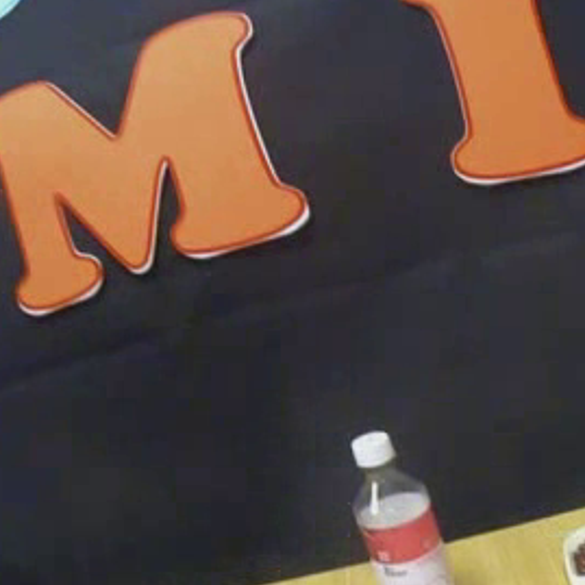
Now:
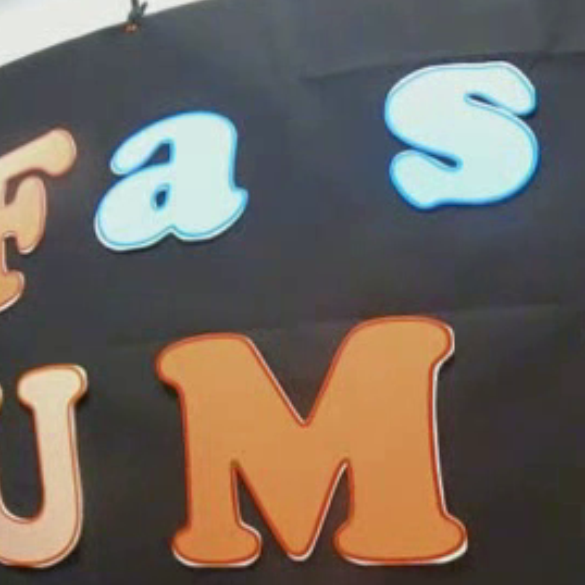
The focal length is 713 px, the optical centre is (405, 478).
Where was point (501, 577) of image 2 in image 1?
[357, 242]
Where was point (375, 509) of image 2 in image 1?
[204, 198]
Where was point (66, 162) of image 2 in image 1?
out of view
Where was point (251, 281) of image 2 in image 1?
[44, 38]
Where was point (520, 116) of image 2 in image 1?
out of view
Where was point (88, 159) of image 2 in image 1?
out of view
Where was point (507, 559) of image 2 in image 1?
[358, 222]
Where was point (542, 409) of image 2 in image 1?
[358, 74]
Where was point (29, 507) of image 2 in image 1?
out of view
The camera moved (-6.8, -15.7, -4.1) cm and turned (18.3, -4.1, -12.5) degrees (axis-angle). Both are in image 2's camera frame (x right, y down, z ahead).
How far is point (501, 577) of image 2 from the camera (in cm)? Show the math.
In image 1: (357, 242)
Lens distortion: too large to triangulate
Depth ≈ 75.8 cm
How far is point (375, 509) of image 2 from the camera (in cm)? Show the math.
In image 1: (204, 198)
Lens distortion: too large to triangulate
Depth ≈ 77.6 cm
